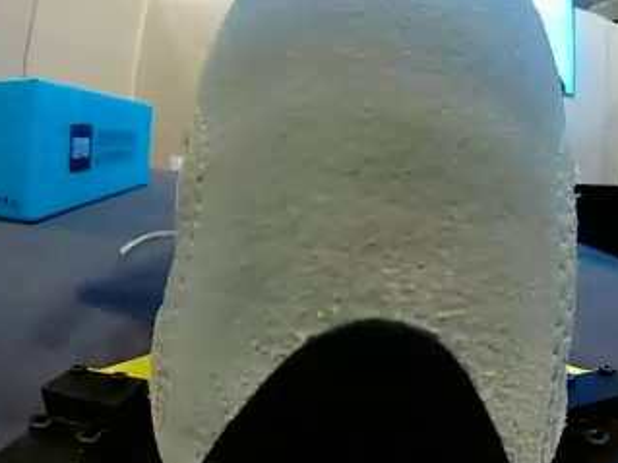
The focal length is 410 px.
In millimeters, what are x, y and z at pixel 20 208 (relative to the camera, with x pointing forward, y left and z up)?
(336, 290, 15)

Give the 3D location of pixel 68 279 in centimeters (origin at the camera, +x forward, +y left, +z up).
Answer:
(23.3, 15.6, -3.4)

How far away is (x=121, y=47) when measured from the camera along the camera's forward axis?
7.458ft

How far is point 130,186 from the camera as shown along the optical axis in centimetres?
60.5

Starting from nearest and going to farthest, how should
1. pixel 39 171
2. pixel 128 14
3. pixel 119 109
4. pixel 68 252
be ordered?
pixel 68 252 → pixel 39 171 → pixel 119 109 → pixel 128 14

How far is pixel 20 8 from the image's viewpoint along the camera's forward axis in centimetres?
164.6

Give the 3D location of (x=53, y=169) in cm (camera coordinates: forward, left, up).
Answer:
(37.1, 27.3, 5.8)

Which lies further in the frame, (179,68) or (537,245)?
(179,68)

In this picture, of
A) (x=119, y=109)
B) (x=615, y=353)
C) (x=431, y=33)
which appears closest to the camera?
(x=431, y=33)

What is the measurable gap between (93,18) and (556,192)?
9.126 ft

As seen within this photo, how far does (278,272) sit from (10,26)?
256.5 centimetres

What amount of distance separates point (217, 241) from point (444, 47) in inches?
1.57

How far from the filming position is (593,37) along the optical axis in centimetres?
186.8

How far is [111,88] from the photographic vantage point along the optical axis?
2.331 metres

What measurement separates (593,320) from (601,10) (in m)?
4.838

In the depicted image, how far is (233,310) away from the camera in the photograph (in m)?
0.052

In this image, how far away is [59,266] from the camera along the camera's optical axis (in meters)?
0.252

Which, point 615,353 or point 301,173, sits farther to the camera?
point 615,353

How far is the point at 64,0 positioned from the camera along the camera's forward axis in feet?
6.170

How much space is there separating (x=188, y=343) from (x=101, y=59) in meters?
2.745

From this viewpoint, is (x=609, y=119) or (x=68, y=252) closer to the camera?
(x=68, y=252)

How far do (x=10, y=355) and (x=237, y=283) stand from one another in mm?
158

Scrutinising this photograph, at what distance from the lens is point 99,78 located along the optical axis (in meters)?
2.248
